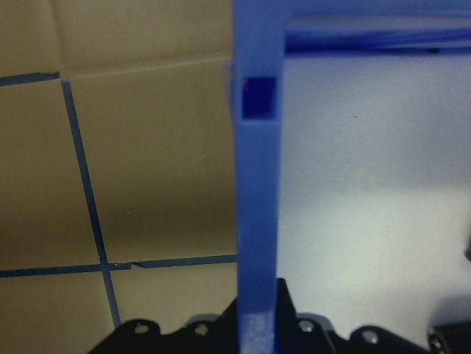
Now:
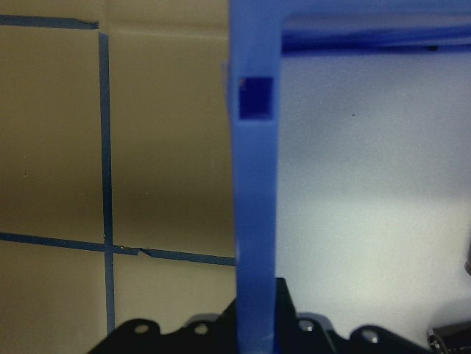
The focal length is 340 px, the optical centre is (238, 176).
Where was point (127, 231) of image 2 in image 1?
[118, 250]
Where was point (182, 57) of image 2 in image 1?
[137, 89]
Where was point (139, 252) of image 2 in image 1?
[132, 266]
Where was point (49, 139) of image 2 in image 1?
[35, 181]
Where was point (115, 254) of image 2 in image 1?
[111, 272]
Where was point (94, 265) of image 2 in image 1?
[95, 284]
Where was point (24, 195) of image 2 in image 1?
[22, 233]
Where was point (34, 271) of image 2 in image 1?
[43, 300]
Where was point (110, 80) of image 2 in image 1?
[79, 120]
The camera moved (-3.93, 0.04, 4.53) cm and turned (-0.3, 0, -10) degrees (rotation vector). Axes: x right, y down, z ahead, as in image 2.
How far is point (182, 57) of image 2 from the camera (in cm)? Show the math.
In image 1: (137, 89)
Lens distortion: small
Without the rotation = (137, 89) rotated by (0.3, 0, 10) degrees = (154, 71)
Disparity in x = 154 − 182 = -28 px
Pixels from centre = 154 − 238 = -84 px
Depth = (focal length × move right − pixels from centre × move ahead) / disparity = (340 × (-3.93) − (-84) × 4.53) / (-28) = (-1336.2 − (-380.52)) / (-28) = -955.68 / (-28) = 34.1 cm
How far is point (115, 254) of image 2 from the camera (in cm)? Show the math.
In image 1: (111, 272)
Lens distortion: small
Without the rotation = (111, 272) rotated by (0.3, 0, 10) degrees = (97, 247)
Disparity in x = 97 − 115 = -18 px
Pixels from centre = 97 − 238 = -141 px
Depth = (focal length × move right − pixels from centre × move ahead) / disparity = (340 × (-3.93) − (-141) × 4.53) / (-18) = (-1336.2 − (-638.73)) / (-18) = -697.47 / (-18) = 38.7 cm
